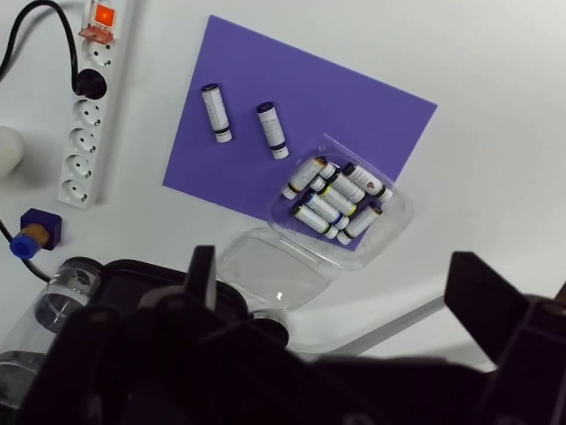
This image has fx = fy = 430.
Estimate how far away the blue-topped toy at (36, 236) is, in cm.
68.8
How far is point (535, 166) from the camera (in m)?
0.625
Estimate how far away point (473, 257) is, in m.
0.148
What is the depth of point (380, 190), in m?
0.633
